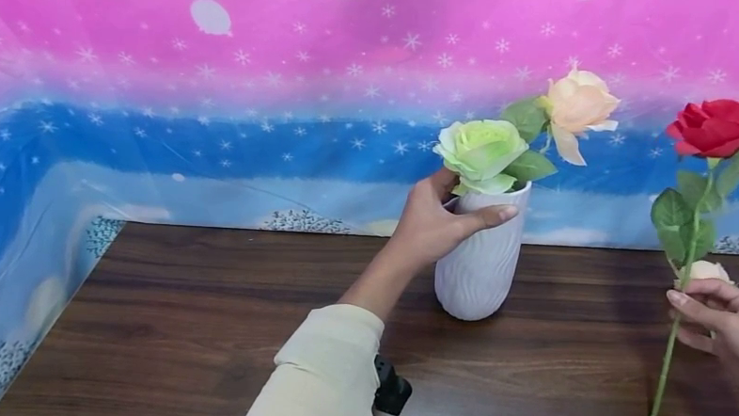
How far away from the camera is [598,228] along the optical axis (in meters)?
0.653

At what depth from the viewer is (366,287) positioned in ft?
1.295

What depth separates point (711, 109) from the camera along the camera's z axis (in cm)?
39.3

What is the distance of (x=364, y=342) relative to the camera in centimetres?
36.6

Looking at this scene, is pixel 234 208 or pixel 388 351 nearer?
pixel 388 351

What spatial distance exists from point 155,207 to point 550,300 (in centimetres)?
57.4

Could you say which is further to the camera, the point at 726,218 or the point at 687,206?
the point at 726,218

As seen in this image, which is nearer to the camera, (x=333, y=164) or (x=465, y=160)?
(x=465, y=160)

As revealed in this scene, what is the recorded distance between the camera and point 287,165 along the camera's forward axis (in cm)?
61.6

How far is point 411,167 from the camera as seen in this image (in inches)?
23.27

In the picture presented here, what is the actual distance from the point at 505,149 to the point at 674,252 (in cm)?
21.8

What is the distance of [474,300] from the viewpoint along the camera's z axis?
0.538m

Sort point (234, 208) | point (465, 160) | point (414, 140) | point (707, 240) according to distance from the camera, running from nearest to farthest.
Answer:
point (465, 160) → point (707, 240) → point (414, 140) → point (234, 208)

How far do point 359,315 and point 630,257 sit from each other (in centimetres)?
48.9

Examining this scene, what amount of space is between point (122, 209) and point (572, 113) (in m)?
0.632

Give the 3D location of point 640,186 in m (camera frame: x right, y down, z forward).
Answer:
(0.354, -0.030, 0.594)

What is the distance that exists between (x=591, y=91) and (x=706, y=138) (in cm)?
11.7

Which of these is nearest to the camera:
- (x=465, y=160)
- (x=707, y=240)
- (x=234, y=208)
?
(x=465, y=160)

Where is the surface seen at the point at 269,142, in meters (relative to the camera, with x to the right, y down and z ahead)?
(-0.123, -0.090, 0.586)

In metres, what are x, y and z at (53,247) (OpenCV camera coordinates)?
(-0.408, 0.055, 0.640)

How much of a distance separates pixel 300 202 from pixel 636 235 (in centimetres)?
48.1

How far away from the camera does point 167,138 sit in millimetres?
589

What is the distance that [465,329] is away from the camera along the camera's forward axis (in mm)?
596
